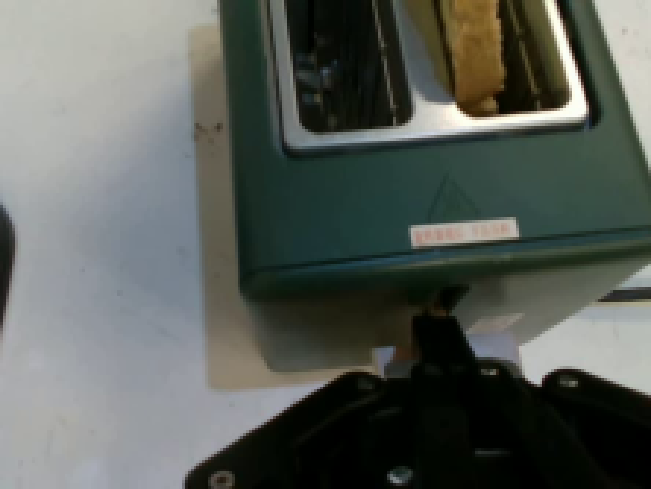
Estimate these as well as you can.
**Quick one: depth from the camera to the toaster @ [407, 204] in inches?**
6.9in

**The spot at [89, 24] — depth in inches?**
15.7in

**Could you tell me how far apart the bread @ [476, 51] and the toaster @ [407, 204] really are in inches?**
2.0in

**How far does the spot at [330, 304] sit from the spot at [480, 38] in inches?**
3.5in

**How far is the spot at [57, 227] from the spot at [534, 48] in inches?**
10.8in

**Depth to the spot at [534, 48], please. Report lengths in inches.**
8.0in

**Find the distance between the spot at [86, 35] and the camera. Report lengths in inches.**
15.6in

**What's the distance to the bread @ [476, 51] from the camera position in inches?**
7.1in

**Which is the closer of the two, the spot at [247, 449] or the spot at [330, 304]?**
the spot at [247, 449]

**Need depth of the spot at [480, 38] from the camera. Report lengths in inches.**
7.1in

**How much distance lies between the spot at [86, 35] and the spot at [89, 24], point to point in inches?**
0.3in

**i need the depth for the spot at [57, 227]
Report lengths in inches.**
13.9in

